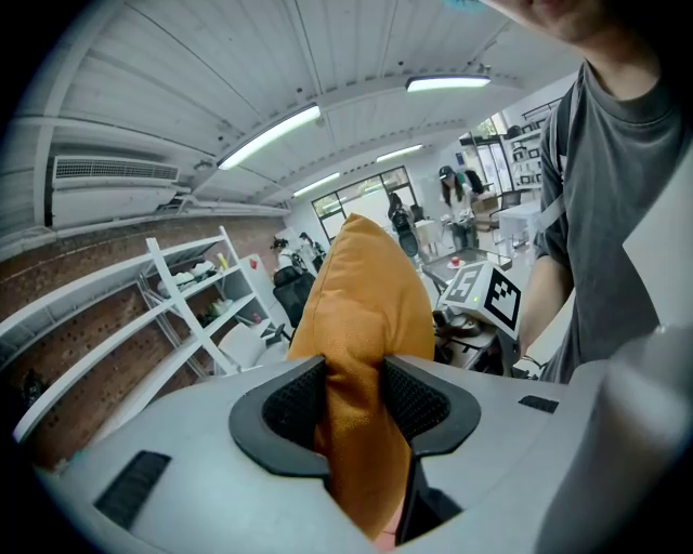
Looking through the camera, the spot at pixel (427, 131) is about 2.76 m away.
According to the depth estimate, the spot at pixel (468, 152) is 4.20 m from the camera.
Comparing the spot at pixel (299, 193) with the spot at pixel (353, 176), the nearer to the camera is the spot at pixel (299, 193).
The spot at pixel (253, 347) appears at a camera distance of 1.55 m.
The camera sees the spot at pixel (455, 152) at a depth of 4.20 m.
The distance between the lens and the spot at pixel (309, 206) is 4.88 m.
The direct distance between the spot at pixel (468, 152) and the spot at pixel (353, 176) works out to 4.24 m.
